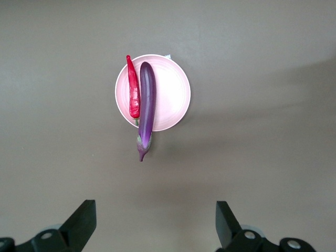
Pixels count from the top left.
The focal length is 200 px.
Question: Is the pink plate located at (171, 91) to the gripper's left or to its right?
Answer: The pink plate located at (171, 91)? right.

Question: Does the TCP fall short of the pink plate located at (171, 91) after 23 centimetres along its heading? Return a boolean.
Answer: True

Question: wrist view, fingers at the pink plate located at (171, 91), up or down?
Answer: Up, in the camera frame.

